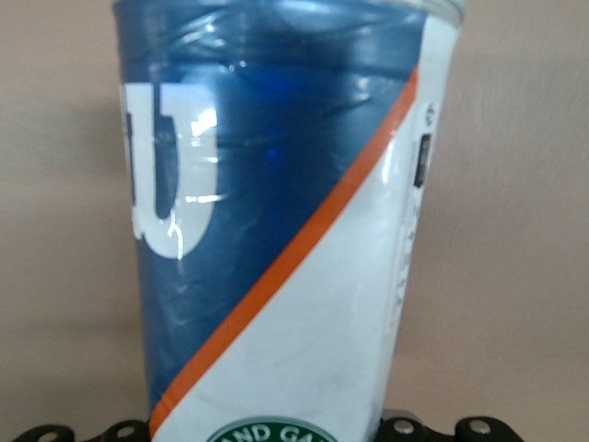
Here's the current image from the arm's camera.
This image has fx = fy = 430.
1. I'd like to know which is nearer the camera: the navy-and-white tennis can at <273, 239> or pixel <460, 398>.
The navy-and-white tennis can at <273, 239> is in front.
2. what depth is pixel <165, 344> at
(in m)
0.093 m or so.
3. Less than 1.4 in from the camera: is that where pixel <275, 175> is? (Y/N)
N.
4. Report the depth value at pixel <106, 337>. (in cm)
I'd estimate 21.2 cm.
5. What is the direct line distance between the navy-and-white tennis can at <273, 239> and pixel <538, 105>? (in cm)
~14.9 cm
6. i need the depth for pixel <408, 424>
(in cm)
11.1 cm from the camera.
